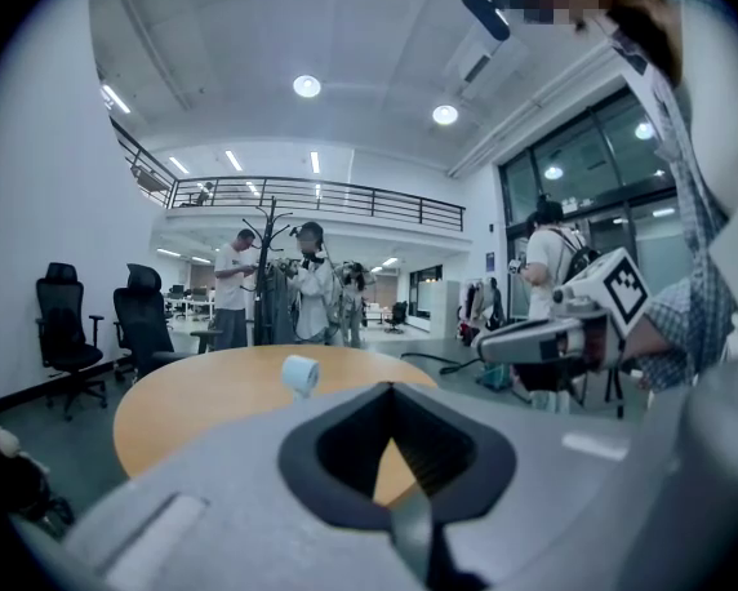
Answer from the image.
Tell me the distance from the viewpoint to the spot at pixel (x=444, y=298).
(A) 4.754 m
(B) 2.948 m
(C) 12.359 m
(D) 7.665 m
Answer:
(A) 4.754 m
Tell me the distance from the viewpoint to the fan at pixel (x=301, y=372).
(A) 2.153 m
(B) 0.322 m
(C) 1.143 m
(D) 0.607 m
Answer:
(B) 0.322 m
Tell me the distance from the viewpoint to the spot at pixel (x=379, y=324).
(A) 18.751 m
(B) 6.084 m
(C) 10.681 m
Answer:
(B) 6.084 m
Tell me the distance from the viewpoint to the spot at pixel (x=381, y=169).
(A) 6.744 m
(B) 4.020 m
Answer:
(B) 4.020 m
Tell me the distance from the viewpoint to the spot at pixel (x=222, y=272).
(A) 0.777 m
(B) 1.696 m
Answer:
(B) 1.696 m
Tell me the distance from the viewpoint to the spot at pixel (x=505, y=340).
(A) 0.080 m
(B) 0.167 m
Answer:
(B) 0.167 m
